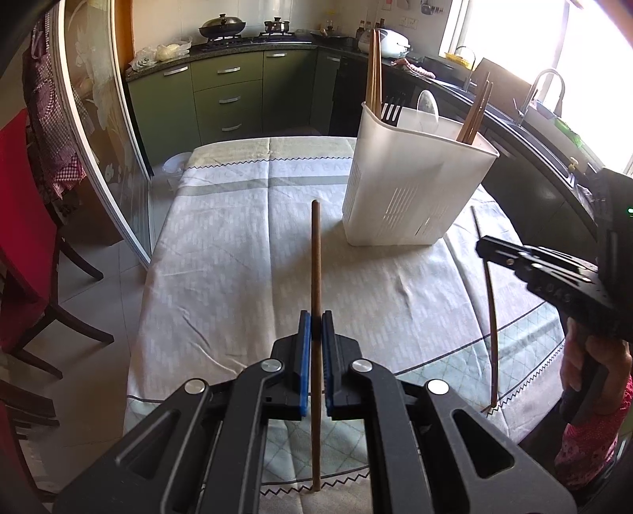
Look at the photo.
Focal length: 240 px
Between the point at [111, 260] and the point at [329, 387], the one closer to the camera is the point at [329, 387].
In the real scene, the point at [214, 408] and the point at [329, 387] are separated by 0.038 metres, point to point.
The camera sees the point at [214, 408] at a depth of 0.061 metres.
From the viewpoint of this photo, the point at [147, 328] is 0.204 metres away.
